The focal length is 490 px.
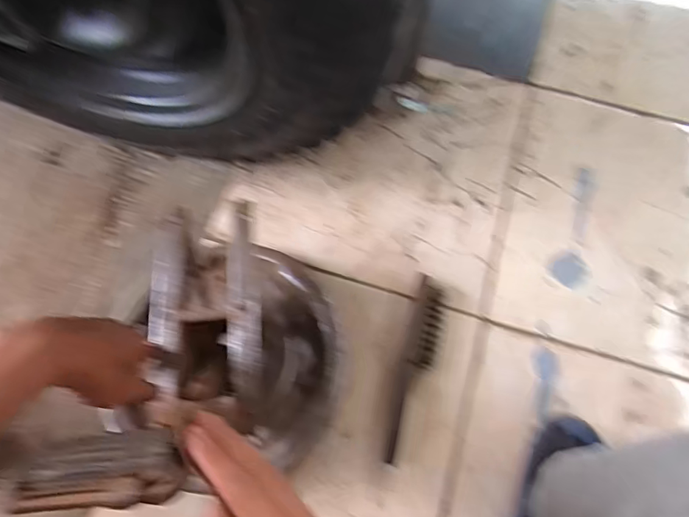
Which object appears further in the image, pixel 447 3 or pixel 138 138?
pixel 447 3

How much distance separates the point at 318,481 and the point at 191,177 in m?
0.456

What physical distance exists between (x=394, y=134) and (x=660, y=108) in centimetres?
41.5

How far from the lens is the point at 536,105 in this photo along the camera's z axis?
76.9 cm

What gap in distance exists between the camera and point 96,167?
2.435 ft

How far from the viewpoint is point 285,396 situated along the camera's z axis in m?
0.600

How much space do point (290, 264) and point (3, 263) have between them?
0.400 m

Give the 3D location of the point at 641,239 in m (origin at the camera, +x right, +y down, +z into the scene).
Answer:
(0.415, -0.027, 0.687)

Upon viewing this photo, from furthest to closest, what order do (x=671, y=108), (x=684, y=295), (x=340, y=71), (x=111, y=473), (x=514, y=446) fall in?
(x=671, y=108) > (x=684, y=295) > (x=514, y=446) > (x=340, y=71) > (x=111, y=473)

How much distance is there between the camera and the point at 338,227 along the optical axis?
0.703m

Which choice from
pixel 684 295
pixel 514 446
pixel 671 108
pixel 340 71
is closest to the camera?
pixel 340 71

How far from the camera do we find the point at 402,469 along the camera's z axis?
599 mm

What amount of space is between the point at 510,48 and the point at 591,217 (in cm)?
32.0

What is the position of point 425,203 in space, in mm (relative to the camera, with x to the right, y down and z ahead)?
(119, -81, 720)

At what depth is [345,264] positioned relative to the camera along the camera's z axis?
2.223 ft

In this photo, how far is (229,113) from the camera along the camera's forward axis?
21.52 inches

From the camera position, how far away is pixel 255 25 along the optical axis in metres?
0.393

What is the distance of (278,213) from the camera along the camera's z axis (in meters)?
0.707

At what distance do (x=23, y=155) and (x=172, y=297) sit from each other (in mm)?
427

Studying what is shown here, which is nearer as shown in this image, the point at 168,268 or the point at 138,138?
the point at 168,268

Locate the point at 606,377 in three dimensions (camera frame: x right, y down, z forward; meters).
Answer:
(0.343, 0.155, 0.644)

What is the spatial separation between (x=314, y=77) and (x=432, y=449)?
455mm

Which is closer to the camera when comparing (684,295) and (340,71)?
(340,71)
